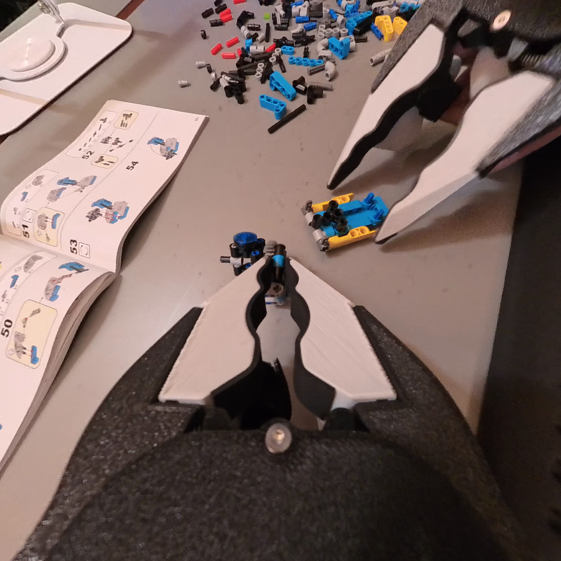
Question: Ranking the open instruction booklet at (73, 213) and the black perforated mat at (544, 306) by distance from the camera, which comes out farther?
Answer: the open instruction booklet

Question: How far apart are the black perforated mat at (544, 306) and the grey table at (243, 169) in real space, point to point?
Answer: 0.24 m

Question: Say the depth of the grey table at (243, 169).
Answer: 0.23 m

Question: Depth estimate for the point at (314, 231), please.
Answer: 0.18 m

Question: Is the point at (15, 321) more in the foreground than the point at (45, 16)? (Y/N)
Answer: Y

